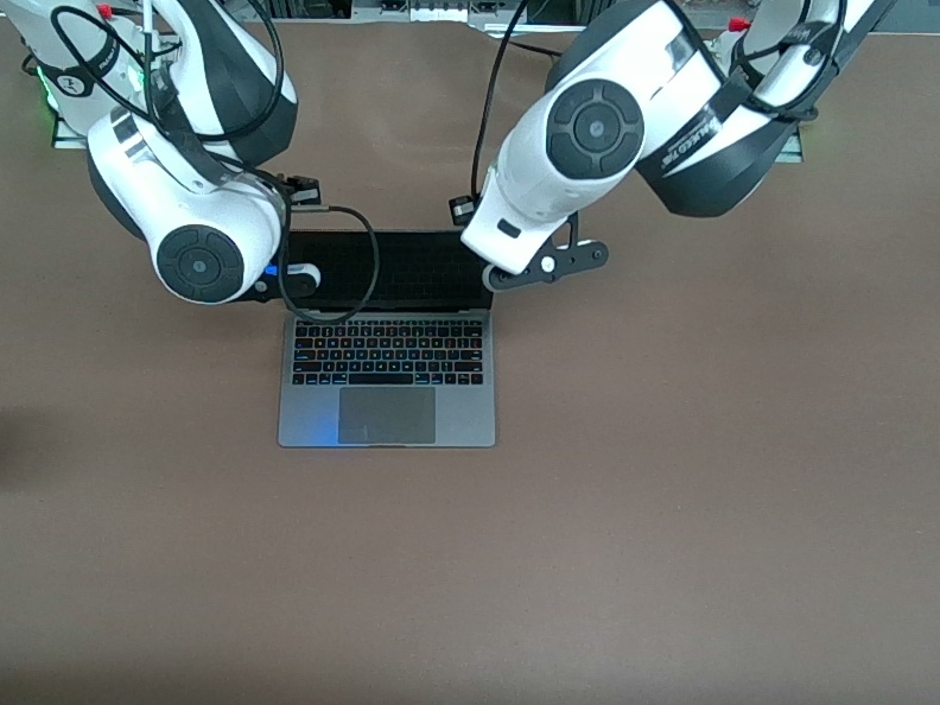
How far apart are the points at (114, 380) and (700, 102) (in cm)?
87.2
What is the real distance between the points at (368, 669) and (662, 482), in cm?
47.4
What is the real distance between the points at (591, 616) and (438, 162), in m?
0.73
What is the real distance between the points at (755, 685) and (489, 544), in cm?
38.0
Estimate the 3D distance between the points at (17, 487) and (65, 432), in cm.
9.7
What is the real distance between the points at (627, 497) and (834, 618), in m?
0.31
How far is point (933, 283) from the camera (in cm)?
117.9
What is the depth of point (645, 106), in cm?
53.8
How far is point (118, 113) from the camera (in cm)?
60.7
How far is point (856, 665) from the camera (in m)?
1.00
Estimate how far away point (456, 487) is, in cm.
107.5
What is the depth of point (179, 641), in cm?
100.6
